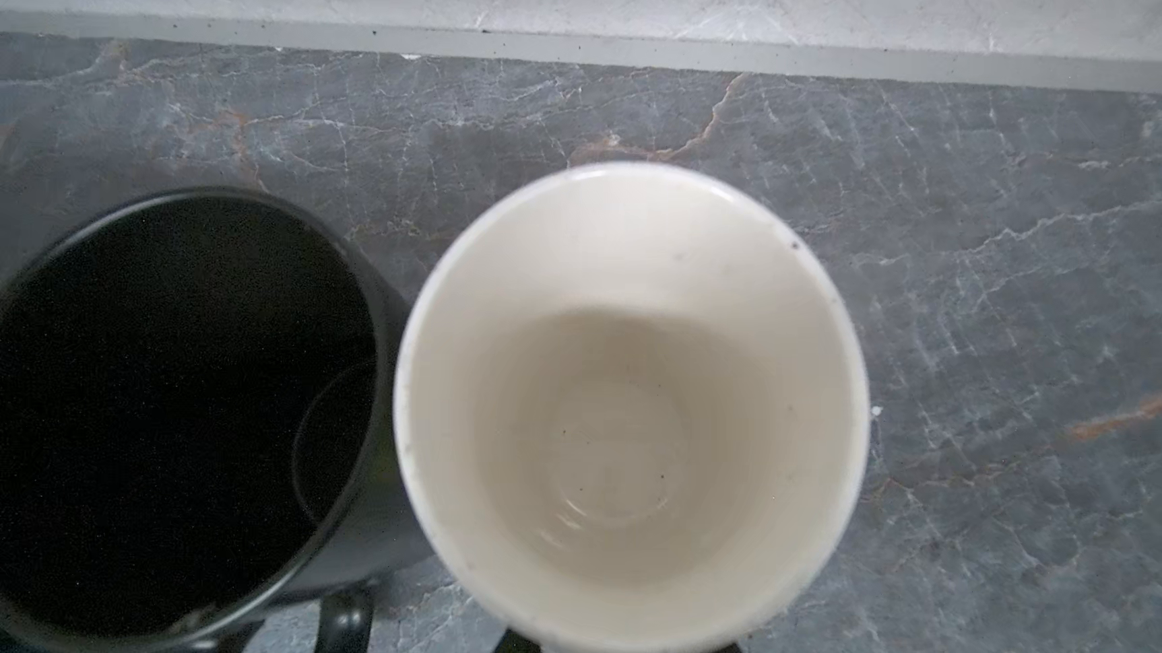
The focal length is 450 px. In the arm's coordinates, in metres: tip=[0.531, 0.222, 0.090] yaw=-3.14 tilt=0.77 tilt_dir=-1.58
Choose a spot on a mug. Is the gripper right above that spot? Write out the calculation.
Mug: pixel (128, 475)
Going straight down, the gripper lands at: (612, 629)
Error right in the image ~ -0.111 m
Error up in the image ~ 0.030 m
Image right, in the arm's axes = (cos(yaw), sin(yaw)) = (cos(-3.14), sin(-3.14)) = (-1.000, -0.002)
Image up, in the arm's axes = (-sin(yaw), cos(yaw)) = (0.002, -1.000)
Move = error right * image right + error up * image up = -0.111 * (-1.000, -0.002) + 0.030 * (0.002, -1.000) = (0.111, -0.030) m
New position = tip + move = (0.531, 0.222) + (0.111, -0.030) = (0.642, 0.192) m
Length of the move = sqrt(0.111**2 + (-0.030)**2) = 0.115 m
Lined up (within 0.02 m)? 0.115 >= 0.02, so no
